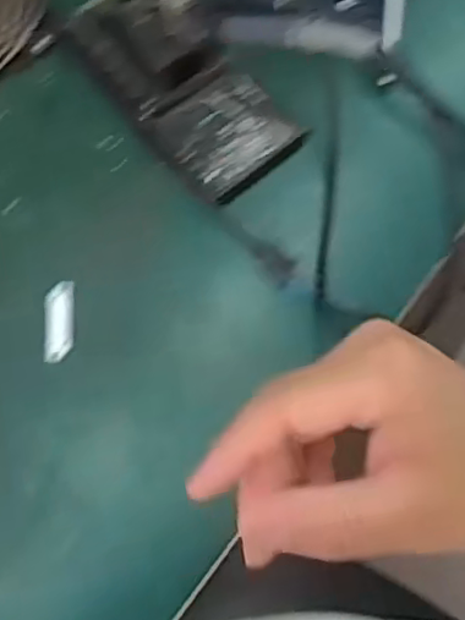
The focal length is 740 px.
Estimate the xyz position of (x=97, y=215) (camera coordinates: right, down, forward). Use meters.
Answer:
(-0.077, -0.055, 0.418)

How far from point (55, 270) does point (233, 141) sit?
0.129 metres

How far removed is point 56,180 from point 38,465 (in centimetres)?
15.4

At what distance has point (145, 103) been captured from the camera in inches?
16.70

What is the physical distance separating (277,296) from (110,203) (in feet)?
0.356

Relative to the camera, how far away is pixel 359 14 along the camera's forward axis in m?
0.442

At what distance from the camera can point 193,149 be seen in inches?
17.03

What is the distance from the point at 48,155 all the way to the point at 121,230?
65 millimetres

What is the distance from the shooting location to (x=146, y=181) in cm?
42.5

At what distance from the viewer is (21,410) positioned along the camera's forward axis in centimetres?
39.1

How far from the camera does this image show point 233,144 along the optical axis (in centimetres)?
43.4

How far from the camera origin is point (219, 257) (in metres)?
0.419

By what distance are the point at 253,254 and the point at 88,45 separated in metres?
0.168

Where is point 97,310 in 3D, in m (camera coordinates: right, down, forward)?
(-0.073, -0.002, 0.405)

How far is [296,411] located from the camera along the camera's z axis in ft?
0.810

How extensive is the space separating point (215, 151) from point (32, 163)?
109 mm

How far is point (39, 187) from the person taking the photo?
0.421 meters

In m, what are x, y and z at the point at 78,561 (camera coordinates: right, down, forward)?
(-0.073, 0.114, 0.377)
